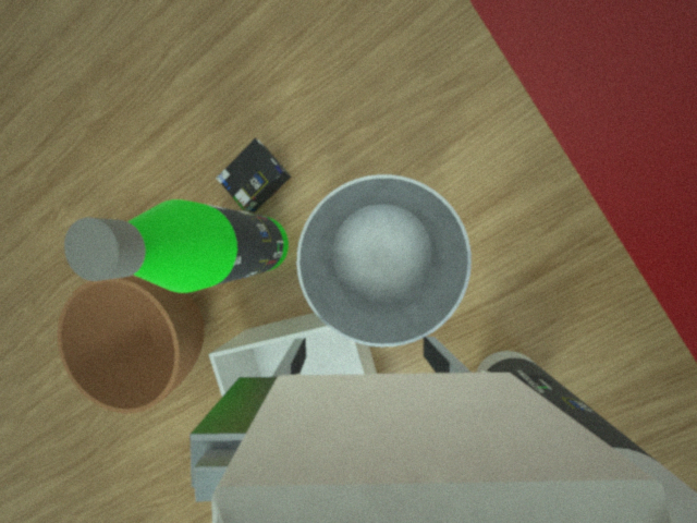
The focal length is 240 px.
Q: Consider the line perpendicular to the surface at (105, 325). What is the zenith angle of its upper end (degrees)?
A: 68
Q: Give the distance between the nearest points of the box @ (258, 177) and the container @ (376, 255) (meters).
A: 0.075
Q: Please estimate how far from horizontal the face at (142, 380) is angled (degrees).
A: 69
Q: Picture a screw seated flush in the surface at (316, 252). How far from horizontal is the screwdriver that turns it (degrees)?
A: 1
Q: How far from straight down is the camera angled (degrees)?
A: 9
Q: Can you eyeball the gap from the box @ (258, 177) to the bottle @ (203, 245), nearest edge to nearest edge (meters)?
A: 0.004
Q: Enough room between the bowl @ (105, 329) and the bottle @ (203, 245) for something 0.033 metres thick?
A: Yes
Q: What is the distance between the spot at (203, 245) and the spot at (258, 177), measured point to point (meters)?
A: 0.123
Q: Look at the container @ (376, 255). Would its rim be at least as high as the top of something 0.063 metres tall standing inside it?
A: Yes
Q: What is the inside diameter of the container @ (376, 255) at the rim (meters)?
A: 0.105
